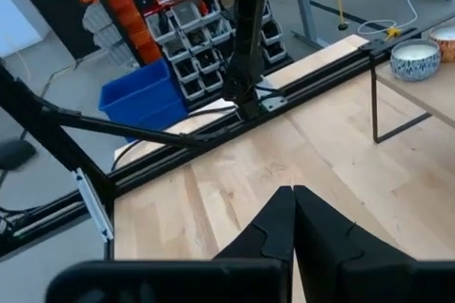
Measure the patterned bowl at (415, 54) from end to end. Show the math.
Real size ≈ 6.0 cm
Opposite edges: (415, 39), (415, 81)
Size in pixels = 81 − 39 = 42 px
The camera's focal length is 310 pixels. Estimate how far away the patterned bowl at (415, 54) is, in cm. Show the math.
Depth = focal length × real size ÷ size in pixels = 310 × 6.0 ÷ 42 = 44.3 cm
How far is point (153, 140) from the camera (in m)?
0.62
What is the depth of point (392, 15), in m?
2.68
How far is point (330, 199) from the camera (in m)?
0.50
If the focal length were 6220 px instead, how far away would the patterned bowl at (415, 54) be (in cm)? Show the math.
Depth = focal length × real size ÷ size in pixels = 6220 × 6.0 ÷ 42 = 888.6 cm
